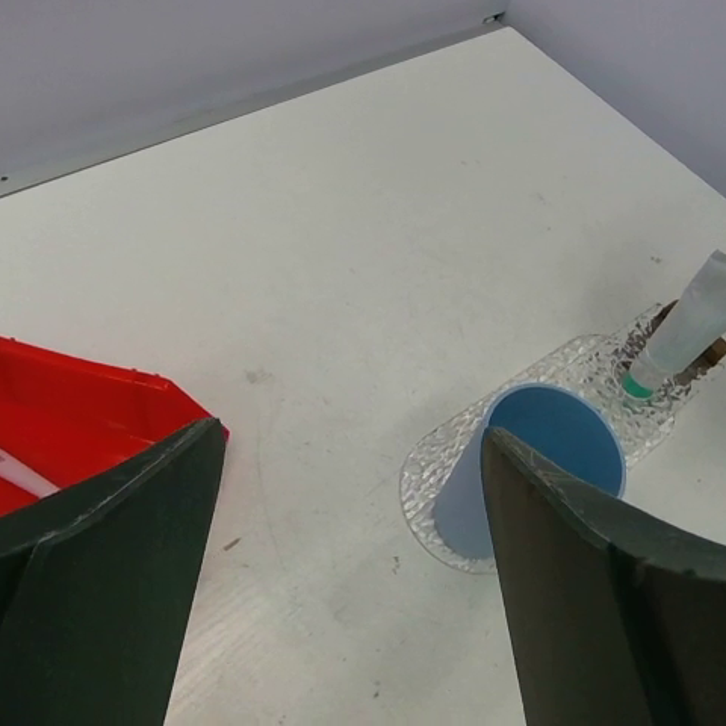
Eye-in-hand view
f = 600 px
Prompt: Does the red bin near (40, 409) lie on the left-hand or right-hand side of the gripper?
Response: Left.

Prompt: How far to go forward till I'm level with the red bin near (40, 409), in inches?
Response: 5.8 inches.

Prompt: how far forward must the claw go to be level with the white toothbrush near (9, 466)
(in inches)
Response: 4.0 inches.

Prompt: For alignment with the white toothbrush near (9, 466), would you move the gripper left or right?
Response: Left.

